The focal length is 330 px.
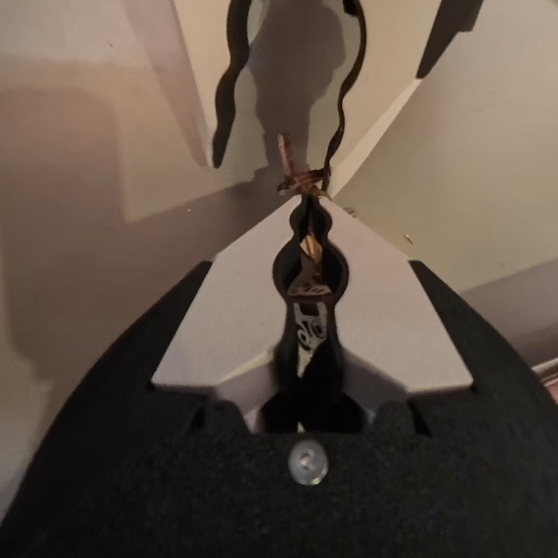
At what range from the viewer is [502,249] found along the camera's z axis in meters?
0.20

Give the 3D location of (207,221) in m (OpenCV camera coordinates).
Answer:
(-0.036, -0.032, 0.172)

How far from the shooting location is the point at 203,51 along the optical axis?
0.350 feet

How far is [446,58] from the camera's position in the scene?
0.17 m

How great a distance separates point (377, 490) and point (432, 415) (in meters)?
0.02

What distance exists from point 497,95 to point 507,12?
53 millimetres

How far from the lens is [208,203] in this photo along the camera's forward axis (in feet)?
0.56

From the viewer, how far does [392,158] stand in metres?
0.18

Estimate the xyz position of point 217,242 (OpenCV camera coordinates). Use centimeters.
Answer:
(-3.1, -2.1, 17.4)

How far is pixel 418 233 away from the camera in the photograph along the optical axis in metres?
0.19

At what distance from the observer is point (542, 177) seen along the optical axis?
0.634 feet

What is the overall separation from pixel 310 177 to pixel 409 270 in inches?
2.83

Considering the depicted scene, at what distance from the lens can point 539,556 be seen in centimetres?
4.3

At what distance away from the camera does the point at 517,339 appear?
0.21 meters

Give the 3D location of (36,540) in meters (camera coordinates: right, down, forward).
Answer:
(-0.032, 0.034, 0.055)
